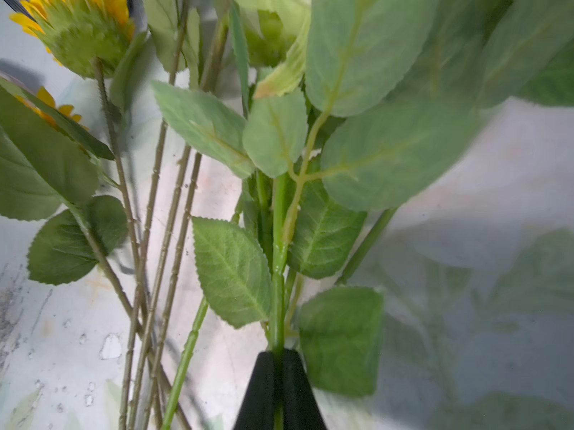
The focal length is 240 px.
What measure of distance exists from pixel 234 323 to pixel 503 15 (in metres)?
0.145

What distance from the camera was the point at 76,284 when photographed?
188 millimetres

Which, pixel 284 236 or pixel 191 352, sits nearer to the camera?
pixel 284 236

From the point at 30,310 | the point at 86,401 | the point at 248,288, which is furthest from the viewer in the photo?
the point at 30,310

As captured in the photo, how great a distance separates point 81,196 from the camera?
0.181 meters

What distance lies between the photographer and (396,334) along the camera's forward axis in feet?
0.385

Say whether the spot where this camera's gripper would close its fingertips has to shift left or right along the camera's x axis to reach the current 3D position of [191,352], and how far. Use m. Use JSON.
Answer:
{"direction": "left", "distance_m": 0.049}

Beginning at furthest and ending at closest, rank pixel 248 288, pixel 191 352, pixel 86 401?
pixel 86 401 → pixel 191 352 → pixel 248 288

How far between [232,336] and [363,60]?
0.139 meters

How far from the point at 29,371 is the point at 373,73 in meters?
0.309

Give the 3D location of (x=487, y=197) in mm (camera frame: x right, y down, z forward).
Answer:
(93, -7, 120)

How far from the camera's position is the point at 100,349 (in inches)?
6.56

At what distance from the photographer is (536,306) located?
0.347 feet

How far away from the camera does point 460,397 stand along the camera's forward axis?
0.347ft

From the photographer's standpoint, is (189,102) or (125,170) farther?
(125,170)

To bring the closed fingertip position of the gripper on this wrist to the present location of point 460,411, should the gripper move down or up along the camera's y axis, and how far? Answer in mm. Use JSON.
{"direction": "down", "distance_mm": 24}

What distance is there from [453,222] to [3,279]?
0.379 m

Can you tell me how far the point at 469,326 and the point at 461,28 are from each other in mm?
113

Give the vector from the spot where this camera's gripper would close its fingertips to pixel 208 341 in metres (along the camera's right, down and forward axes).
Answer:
(-0.043, 0.019, 0.050)

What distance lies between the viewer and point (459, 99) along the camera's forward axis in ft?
0.341

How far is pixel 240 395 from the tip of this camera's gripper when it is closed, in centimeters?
5.9

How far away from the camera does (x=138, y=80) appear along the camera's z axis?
21.8 cm

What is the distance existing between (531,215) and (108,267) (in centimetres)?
24.5

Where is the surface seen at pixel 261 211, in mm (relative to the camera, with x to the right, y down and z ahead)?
(-12, -1, 108)

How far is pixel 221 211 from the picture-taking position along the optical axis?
0.161 meters

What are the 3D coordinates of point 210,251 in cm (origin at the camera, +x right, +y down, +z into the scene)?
(-2.8, 1.2, 8.5)
